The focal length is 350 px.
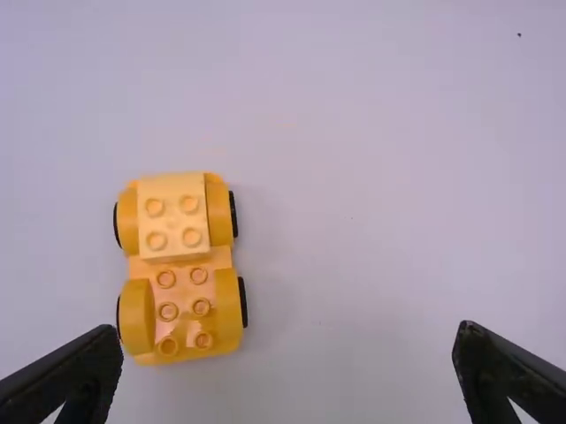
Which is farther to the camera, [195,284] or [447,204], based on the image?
[447,204]

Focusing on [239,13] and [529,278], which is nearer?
[529,278]

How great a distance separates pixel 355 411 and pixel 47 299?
0.176 meters

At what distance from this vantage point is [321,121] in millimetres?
233

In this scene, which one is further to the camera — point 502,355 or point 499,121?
point 499,121

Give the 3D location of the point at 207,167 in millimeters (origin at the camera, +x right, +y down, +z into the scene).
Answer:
(-47, -30, 213)

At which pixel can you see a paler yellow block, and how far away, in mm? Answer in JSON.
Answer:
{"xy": [174, 216], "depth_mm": 165}

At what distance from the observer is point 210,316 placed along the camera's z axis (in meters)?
0.170

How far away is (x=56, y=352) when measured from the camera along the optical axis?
7.5 centimetres

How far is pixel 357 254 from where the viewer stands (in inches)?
8.35

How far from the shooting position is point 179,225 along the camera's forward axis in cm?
16.4

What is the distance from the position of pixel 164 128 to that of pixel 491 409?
0.208 m

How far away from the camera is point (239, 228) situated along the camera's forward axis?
20.6cm

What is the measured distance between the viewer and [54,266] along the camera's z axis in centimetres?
18.6

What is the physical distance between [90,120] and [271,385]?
0.619 ft

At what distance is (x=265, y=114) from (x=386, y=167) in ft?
0.287

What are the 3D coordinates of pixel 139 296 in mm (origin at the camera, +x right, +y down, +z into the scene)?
(-68, 38, 162)

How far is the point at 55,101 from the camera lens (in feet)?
0.690
